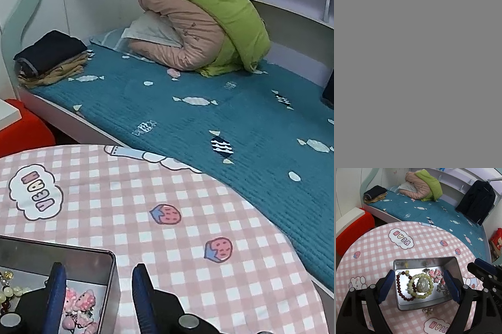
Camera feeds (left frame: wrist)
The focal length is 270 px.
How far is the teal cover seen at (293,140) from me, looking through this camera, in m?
About 0.894 meters.
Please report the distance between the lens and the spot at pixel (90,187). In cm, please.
About 29.5 centimeters.
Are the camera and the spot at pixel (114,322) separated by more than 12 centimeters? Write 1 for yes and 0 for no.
1
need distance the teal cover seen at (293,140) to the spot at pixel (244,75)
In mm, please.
About 518 millimeters.
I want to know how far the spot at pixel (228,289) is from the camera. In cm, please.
About 21.9 centimeters.
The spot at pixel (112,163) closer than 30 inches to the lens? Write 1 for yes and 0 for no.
1
